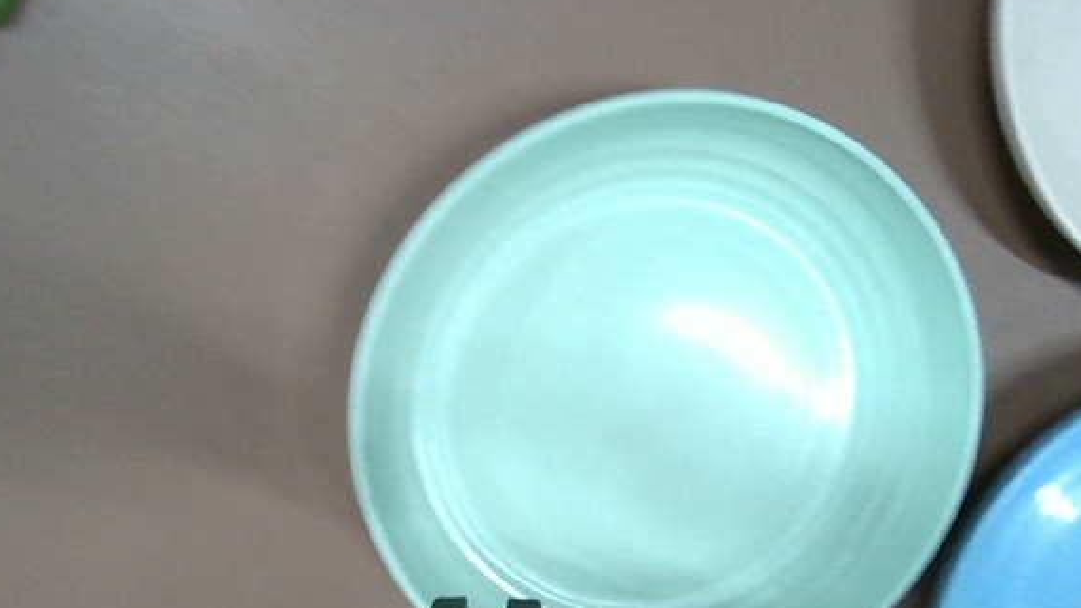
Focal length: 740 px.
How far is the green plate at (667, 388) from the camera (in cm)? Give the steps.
True size ≈ 19.8 cm
Edge pixels: (395, 256), (949, 525)
Size in the image = √((949 − 395)² + (525 − 256)²) = 616 px
Depth = focal length × true size ÷ size in the image = 740 × 19.8 ÷ 616 = 23.8 cm
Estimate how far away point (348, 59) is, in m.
0.222
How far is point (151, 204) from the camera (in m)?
0.227
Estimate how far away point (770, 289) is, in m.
0.242
